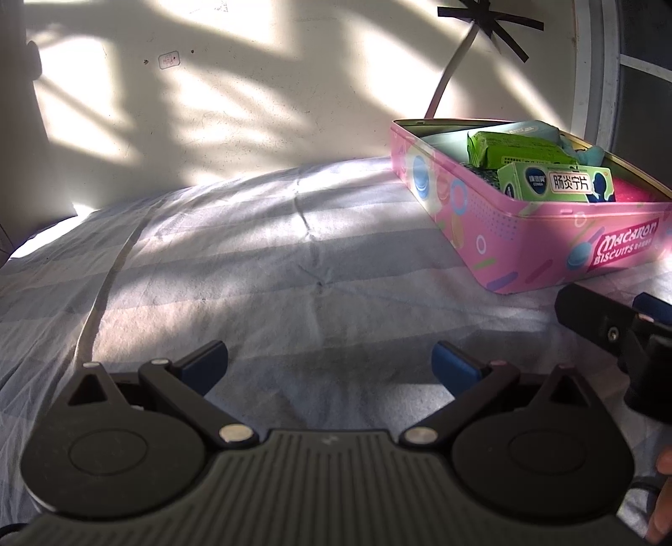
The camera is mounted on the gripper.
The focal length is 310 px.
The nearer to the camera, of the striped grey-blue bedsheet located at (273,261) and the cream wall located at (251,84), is the striped grey-blue bedsheet.
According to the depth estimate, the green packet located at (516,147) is 24.3 centimeters from the camera.
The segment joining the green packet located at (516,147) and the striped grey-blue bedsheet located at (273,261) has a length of 25.1 centimeters.
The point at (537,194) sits 18.3 centimeters from the camera.
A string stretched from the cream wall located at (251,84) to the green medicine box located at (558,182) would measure 41.0 centimeters.
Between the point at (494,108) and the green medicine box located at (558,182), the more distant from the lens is the point at (494,108).
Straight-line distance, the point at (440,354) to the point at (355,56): 43.6 centimeters.
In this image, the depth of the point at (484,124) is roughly 39.9 centimeters.
